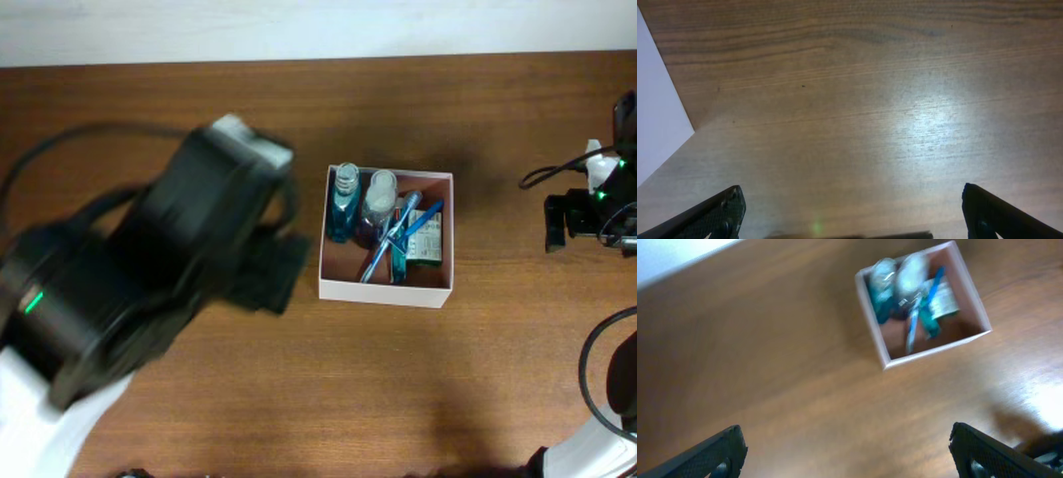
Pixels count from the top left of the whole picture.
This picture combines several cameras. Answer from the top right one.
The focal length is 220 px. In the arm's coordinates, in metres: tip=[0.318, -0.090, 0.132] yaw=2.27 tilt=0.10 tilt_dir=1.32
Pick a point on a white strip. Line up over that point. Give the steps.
White strip: pixel (656, 113)
Going straight down, the gripper lands at: (840, 85)
Gap right in the picture ≈ -0.163 m
Gap up in the picture ≈ -0.012 m
Picture right, in the arm's axes = (cos(yaw), sin(yaw)) = (cos(2.27), sin(2.27)) = (-0.644, 0.765)
Picture up, in the arm's axes = (-sin(yaw), cos(yaw)) = (-0.765, -0.644)
Move = gap right · picture right + gap up · picture up = -0.163 · (-0.644, 0.765) + (-0.012) · (-0.765, -0.644) = (0.114, -0.117) m
Target = tip + move = (0.318, -0.090) + (0.114, -0.117) = (0.432, -0.207) m
Distance to move = √(0.114² + (-0.117)²) = 0.163 m
Lined up to begin with (within 0.02 m)? 0.163 ≥ 0.02, so no
